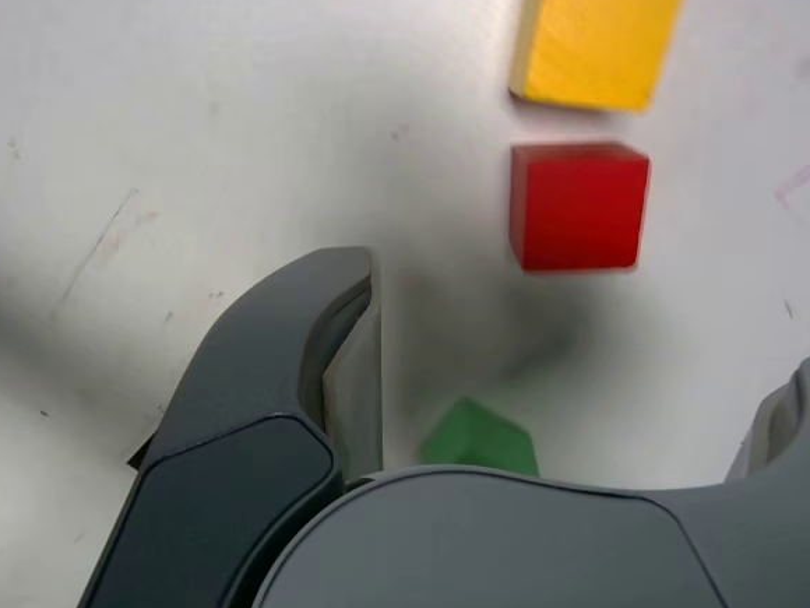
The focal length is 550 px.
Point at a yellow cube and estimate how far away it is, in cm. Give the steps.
Pixel: (592, 42)
Endpoints: (517, 42), (665, 48)
Size in the image = √((665 - 517)² + (48 - 42)²) = 148 px
Actual size ≈ 4.6 cm
Depth = focal length × actual size / size in the image = 550 × 4.6 / 148 = 17.1 cm
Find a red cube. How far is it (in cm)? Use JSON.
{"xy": [577, 194], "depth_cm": 18.8}
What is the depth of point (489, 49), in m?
0.200
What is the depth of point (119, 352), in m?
0.286
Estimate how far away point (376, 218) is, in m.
0.235
